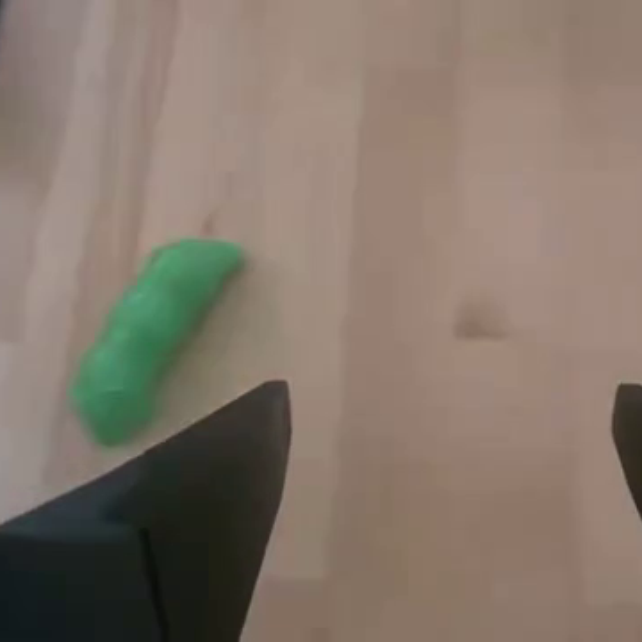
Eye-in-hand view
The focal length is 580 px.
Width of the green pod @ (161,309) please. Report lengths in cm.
2.8 centimeters
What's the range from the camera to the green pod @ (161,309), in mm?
219 millimeters
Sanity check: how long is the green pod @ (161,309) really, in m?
0.085 meters
